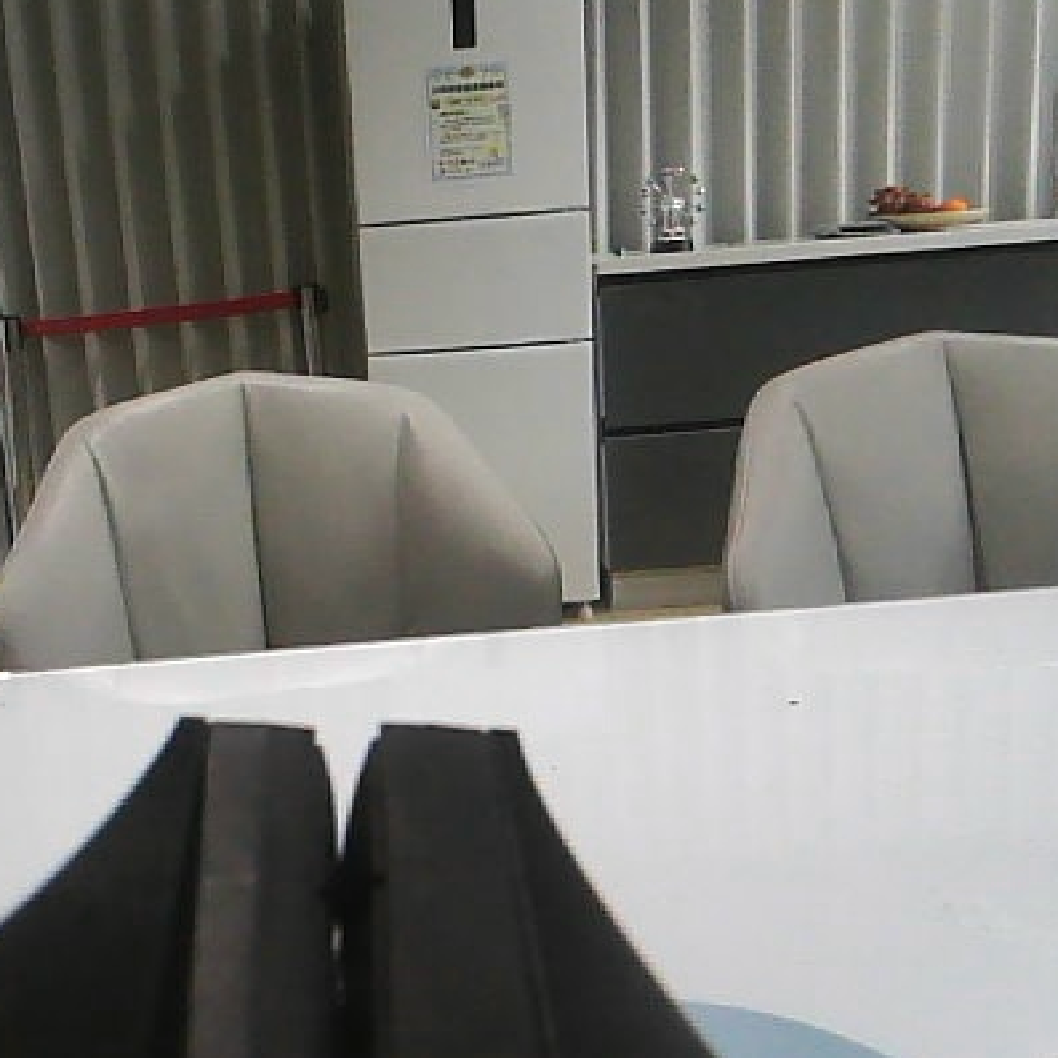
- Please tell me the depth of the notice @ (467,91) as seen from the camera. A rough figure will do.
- 321 cm.
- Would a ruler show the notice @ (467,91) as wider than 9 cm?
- Yep.
